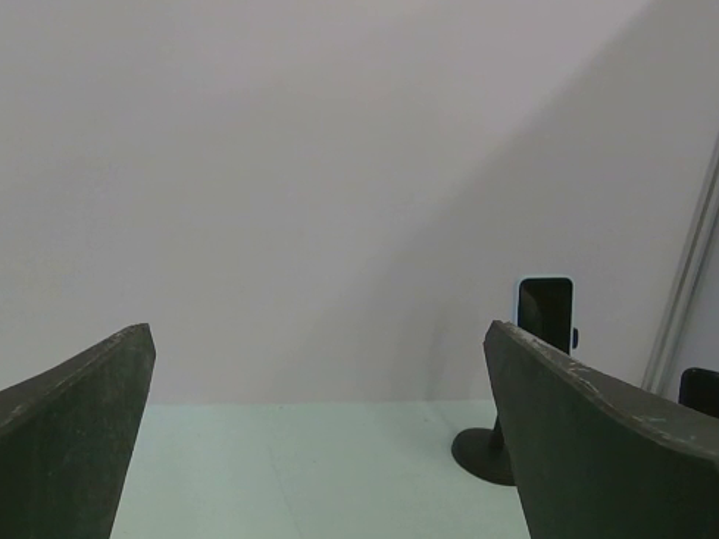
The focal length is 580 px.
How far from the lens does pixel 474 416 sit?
2.977ft

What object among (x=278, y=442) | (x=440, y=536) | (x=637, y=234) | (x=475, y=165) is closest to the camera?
(x=440, y=536)

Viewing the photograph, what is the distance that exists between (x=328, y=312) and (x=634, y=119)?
550 millimetres

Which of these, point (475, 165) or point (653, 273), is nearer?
point (475, 165)

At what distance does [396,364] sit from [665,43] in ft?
2.05

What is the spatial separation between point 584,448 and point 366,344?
77.0 cm

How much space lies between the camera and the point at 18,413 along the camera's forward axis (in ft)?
0.28

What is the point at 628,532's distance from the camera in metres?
0.08

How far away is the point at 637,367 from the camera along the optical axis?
42.09 inches

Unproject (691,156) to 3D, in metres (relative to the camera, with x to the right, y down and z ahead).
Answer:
(0.537, -0.184, 0.951)

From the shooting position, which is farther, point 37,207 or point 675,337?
point 675,337

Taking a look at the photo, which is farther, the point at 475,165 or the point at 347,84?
the point at 475,165

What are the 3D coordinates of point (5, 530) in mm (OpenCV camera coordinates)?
(-50, 37, 79)

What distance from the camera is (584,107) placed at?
85.3 centimetres

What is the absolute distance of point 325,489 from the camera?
680 mm

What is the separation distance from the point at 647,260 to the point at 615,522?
1013 mm

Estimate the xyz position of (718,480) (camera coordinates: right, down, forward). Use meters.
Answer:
(0.039, 0.023, 0.064)

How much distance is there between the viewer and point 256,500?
64.2 centimetres

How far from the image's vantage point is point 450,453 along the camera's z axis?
801mm

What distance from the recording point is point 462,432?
0.83 m

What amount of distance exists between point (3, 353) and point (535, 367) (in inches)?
29.56

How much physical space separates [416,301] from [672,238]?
1.554ft

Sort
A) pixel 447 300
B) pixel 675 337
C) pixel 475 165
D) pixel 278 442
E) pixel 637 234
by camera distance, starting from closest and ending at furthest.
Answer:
1. pixel 278 442
2. pixel 475 165
3. pixel 447 300
4. pixel 637 234
5. pixel 675 337
